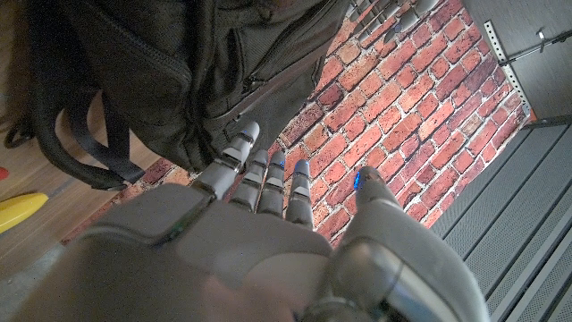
> Estimate how far from the lens the backpack @ (179, 62) is. Give it in inches. A rough figure will do. Tell me briefly.
Approximately 5 inches.
> Estimate the camera's range to the spot at (104, 22). Give it in inches. A rough figure will do. Tell me briefly.
Approximately 4 inches.
> What's the camera depth reading for the spot at (343, 198)? Give it in inches. A rough figure will do. Tell me briefly.
That's 30 inches.
> What distance is the spot at (117, 178) from the camera at? Give it in inches. A rough figure will do. Tell me briefly.
Roughly 11 inches from the viewpoint.
> Could you tell me how far apart the spot at (343, 198) and the backpack @ (179, 62) really are? Give it in inches. A rough figure will do. Tell me briefly.
About 27 inches, straight-line.
> Camera-wise, the spot at (483, 112) or the spot at (63, 213), which is closer? Tell me briefly.
I'd say the spot at (63, 213).
> So how far away from us is the spot at (180, 49) in this picture? Give it in inches. A rough figure will do. Tell me briefly.
The depth is 5 inches.
